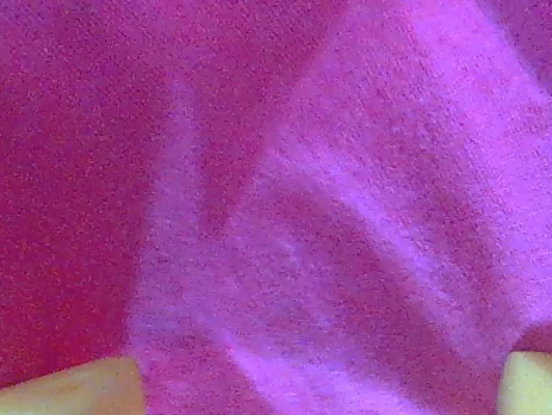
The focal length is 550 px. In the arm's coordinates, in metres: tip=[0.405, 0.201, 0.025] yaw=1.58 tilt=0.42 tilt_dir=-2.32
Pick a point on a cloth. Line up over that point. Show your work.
Cloth: pixel (313, 126)
Where the gripper would land: (326, 380)
Gap right in the image ~ -0.001 m
Gap up in the image ~ 0.043 m
Image right, in the arm's axes = (cos(yaw), sin(yaw)) = (cos(1.58), sin(1.58)) = (-0.009, 1.000)
Image up, in the arm's axes = (-sin(yaw), cos(yaw)) = (-1.000, -0.009)
Move = gap right * image right + gap up * image up = -0.001 * (-0.009, 1.000) + 0.043 * (-1.000, -0.009) = (-0.043, -0.001) m
New position = tip + move = (0.405, 0.201) + (-0.043, -0.001) = (0.362, 0.200) m
Distance to move = sqrt((-0.043)**2 + (-0.001)**2) = 0.043 m
Already lined up (within 0.02 m)? 0.043 >= 0.02, so no
